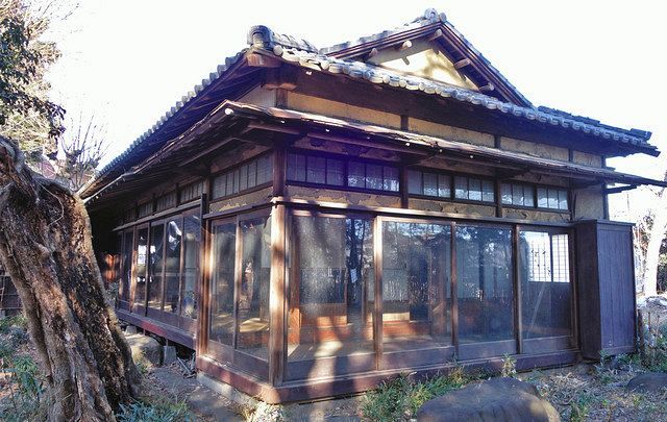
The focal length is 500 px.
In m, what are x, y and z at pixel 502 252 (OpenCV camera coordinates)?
(2.61, 0.64, 7.67)

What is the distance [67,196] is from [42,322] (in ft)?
4.16

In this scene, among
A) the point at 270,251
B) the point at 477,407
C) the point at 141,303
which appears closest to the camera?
the point at 477,407

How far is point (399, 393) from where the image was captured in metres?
5.87

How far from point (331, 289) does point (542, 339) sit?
155 inches

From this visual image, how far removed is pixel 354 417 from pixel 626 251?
590 cm

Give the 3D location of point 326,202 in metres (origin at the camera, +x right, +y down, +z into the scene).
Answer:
(-0.08, -0.10, 5.92)

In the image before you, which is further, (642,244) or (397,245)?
(642,244)

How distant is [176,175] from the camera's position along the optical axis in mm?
9219

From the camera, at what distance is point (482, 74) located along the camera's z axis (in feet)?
29.9

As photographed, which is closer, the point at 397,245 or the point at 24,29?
the point at 397,245

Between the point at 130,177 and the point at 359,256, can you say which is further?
the point at 130,177

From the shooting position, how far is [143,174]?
7934mm

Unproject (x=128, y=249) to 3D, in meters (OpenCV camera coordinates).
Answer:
(-5.14, 0.97, 12.48)

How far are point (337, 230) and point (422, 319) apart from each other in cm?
179

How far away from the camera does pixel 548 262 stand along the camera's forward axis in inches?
322

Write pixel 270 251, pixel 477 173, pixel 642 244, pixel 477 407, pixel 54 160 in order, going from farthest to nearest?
pixel 642 244
pixel 54 160
pixel 477 173
pixel 270 251
pixel 477 407

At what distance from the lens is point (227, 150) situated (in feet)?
22.8

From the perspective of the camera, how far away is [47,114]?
9797 mm

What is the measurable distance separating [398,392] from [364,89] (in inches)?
159

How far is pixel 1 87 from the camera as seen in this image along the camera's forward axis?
830 cm

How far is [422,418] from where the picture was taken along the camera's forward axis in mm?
4223

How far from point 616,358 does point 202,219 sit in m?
6.98
